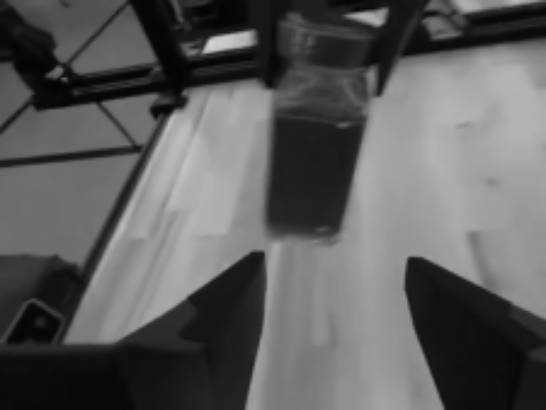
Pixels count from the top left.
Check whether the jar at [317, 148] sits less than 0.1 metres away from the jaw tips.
Yes

